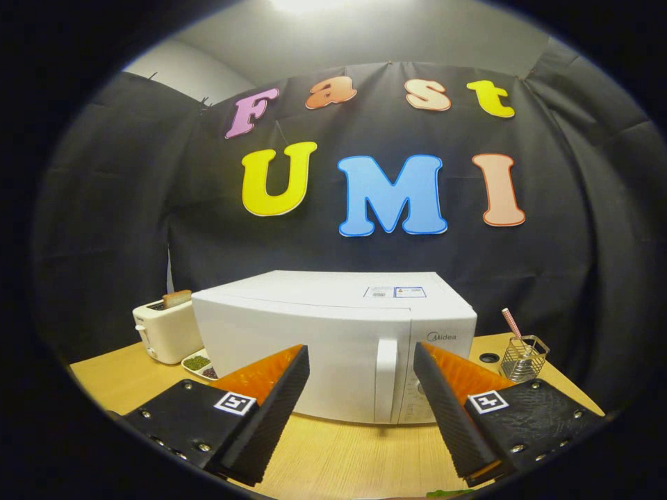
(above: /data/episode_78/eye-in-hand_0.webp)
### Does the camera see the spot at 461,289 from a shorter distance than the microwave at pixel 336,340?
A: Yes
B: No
B

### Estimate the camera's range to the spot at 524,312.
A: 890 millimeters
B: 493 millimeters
B

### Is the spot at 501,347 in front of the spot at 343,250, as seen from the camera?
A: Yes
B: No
A

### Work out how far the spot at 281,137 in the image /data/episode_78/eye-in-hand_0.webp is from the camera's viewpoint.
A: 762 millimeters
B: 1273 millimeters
A

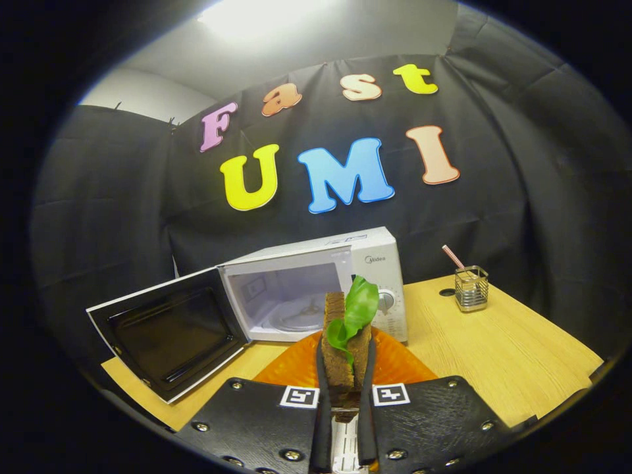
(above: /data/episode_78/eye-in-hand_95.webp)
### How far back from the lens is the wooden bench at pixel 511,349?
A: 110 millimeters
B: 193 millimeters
B

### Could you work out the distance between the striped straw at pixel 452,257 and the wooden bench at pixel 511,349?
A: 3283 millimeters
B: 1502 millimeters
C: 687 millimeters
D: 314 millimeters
D

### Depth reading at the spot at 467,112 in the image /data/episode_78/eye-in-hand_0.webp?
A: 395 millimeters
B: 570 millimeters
B

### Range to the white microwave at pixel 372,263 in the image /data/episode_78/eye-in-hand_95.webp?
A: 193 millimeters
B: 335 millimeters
B

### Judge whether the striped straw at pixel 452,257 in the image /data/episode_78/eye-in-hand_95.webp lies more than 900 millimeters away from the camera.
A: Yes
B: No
B

